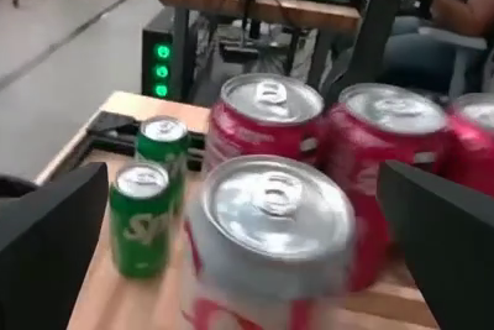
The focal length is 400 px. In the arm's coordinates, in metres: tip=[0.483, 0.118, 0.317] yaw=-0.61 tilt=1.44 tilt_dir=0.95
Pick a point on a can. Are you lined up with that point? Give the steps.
Can: pixel (269, 237)
Spot straight below the gripper: (228, 294)
Gap right in the image ≈ 0.013 m
Gap up in the image ≈ 0.011 m
Image right, in the arm's axes = (cos(yaw), sin(yaw)) = (cos(-0.61), sin(-0.61)) = (0.820, -0.573)
Image up, in the arm's axes = (-sin(yaw), cos(yaw)) = (0.573, 0.820)
Move = gap right * image right + gap up * image up = 0.013 * (0.820, -0.573) + 0.011 * (0.573, 0.820) = (0.017, 0.002) m
Target = tip + move = (0.483, 0.118) + (0.017, 0.002) = (0.500, 0.120) m
Distance to move = sqrt(0.017^2 + 0.002^2) = 0.017 m
Lined up (within 0.02 m)? 0.017 < 0.02, so yes
